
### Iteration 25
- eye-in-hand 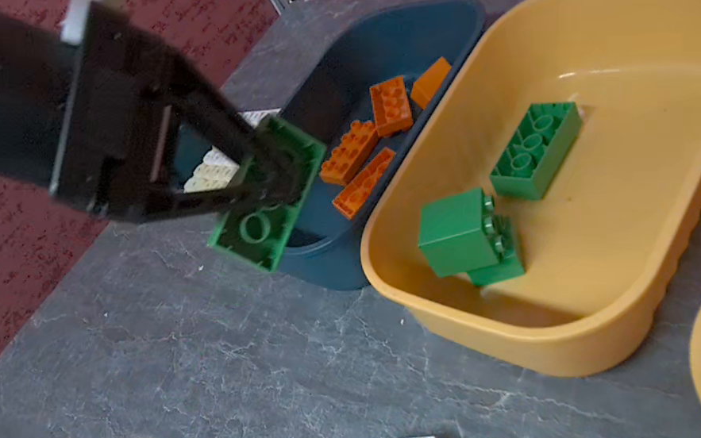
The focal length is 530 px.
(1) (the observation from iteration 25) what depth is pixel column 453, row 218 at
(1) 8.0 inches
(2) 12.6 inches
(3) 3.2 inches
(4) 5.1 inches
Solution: 2

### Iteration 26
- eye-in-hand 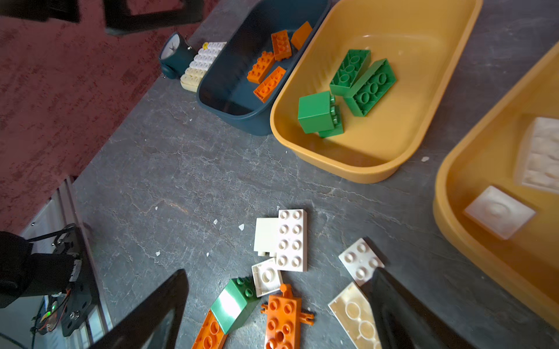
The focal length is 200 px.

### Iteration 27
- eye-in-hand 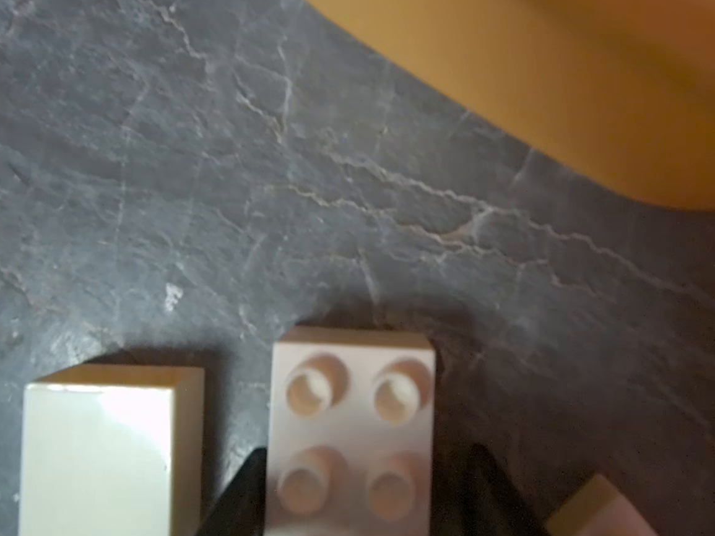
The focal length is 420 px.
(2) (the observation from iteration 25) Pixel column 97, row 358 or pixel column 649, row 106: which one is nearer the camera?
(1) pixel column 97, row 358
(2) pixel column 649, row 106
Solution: 2
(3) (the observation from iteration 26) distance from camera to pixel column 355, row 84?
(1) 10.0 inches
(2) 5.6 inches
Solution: 1
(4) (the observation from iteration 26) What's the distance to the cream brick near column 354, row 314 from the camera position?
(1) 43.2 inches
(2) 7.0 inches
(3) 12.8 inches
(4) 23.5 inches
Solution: 2
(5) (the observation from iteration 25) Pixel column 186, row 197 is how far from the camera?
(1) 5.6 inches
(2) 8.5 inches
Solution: 2
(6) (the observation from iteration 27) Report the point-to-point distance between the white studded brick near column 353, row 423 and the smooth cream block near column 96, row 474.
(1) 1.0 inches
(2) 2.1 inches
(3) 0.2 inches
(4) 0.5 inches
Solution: 2
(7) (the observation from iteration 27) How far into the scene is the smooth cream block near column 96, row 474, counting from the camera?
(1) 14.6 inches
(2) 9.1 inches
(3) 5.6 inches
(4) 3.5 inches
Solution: 4
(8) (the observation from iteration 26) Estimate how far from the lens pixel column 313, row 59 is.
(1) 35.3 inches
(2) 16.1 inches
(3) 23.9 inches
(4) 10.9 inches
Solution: 4
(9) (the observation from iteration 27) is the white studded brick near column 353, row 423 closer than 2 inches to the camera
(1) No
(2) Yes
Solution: 1
